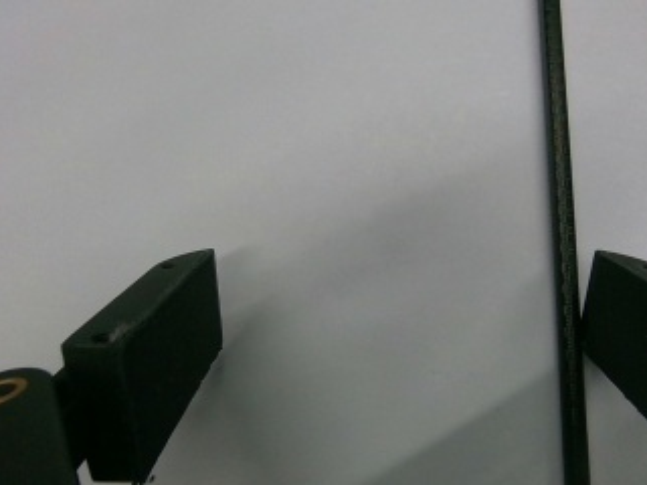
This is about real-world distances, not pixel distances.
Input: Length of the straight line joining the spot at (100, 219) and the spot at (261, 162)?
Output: 0.051 m.
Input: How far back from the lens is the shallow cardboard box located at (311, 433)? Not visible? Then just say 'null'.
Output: null
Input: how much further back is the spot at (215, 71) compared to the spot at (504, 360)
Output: 0.031 m.
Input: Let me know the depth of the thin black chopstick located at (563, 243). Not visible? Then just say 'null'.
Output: 0.114 m.
